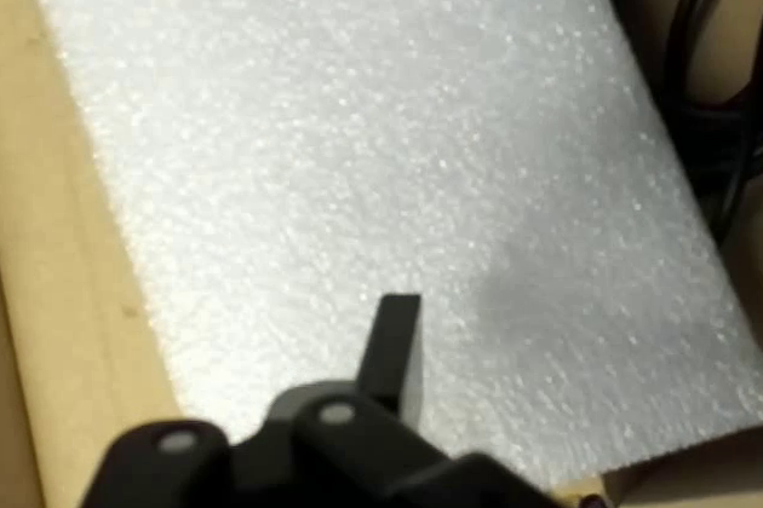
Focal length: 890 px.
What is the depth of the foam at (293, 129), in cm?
18.6
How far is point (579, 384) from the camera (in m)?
0.169
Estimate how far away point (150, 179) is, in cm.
18.4
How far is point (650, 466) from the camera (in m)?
0.201
